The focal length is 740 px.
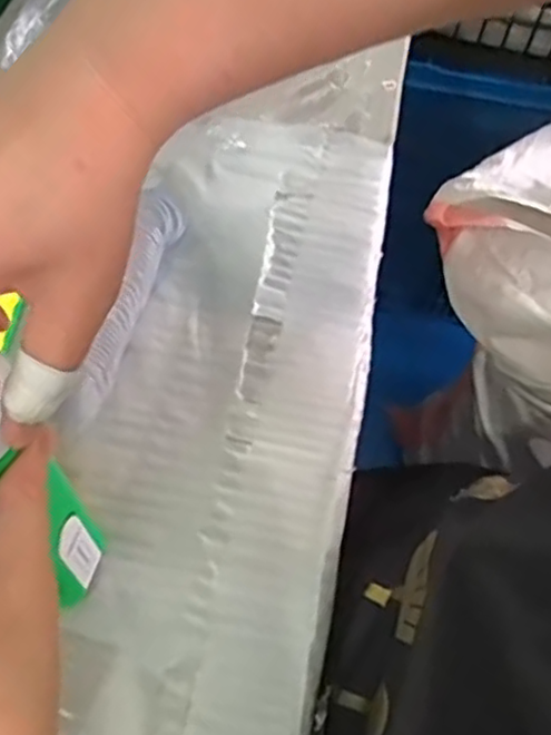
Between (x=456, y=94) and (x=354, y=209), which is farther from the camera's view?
(x=456, y=94)

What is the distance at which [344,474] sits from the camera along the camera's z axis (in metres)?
0.428

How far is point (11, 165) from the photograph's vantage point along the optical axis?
0.206m

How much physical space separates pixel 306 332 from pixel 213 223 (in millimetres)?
105

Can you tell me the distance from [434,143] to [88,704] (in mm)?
810

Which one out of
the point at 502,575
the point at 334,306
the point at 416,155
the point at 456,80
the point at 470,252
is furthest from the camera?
the point at 416,155

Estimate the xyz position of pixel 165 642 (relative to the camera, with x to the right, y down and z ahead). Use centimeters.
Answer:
(-5.4, 13.3, 38.2)

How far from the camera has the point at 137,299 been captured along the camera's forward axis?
1.503ft

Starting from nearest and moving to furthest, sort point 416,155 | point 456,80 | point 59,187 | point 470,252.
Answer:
point 59,187
point 470,252
point 456,80
point 416,155

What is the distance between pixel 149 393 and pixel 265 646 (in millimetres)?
151

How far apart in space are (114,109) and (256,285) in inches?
10.33

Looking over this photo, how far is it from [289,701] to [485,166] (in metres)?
0.447

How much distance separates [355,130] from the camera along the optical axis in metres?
0.539

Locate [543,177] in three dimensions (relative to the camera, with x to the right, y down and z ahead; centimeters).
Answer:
(23.7, -16.8, 64.0)

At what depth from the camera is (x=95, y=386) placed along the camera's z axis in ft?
1.426

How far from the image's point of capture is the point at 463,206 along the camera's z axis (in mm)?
567

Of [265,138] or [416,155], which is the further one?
[416,155]

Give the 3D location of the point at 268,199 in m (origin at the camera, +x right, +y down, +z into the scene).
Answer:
(-0.005, -0.118, 0.508)

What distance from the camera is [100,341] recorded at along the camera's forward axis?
440 mm

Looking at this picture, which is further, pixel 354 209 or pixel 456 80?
pixel 456 80

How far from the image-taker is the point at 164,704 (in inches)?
14.57

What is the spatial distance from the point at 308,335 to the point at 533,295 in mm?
231

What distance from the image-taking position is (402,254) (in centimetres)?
114.7
